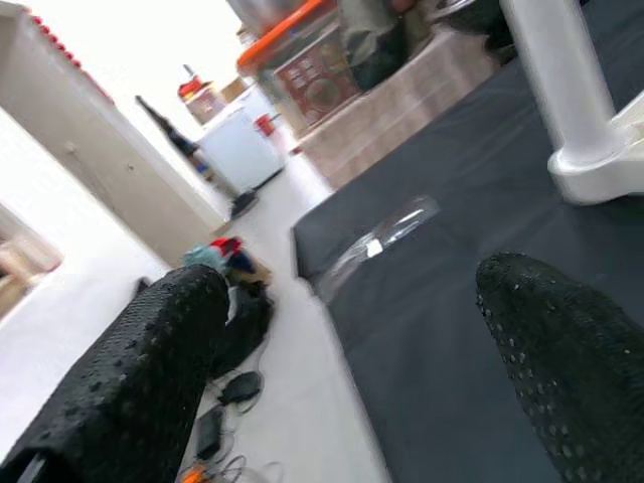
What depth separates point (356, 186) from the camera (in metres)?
0.64

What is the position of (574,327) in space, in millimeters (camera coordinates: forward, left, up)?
(68, -40, -14)

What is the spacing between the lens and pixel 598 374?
6.3 centimetres

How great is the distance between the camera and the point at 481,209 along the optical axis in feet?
1.29

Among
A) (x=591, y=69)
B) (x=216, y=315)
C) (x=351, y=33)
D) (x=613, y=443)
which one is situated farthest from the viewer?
(x=351, y=33)

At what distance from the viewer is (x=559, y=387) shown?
71 millimetres

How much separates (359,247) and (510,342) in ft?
1.29

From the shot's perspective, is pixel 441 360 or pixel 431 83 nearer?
pixel 441 360

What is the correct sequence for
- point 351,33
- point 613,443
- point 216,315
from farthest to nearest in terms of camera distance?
point 351,33 → point 216,315 → point 613,443

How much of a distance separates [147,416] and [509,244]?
0.33 m

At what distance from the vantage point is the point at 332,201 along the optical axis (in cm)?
64.9

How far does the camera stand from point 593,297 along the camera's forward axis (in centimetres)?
7.2

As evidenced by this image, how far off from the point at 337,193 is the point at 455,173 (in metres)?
0.23

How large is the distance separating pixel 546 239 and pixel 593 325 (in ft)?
0.92

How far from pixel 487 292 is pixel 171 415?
71mm

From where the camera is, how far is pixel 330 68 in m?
1.13

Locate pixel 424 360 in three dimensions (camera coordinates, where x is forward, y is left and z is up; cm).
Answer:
(29.9, -6.9, -8.8)

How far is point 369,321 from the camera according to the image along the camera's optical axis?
36.9 cm

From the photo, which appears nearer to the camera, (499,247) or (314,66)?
(499,247)

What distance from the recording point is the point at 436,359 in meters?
0.29

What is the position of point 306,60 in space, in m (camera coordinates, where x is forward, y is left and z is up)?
(1.122, 0.061, 0.488)

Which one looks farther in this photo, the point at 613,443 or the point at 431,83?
the point at 431,83

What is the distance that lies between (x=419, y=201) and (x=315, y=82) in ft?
2.59
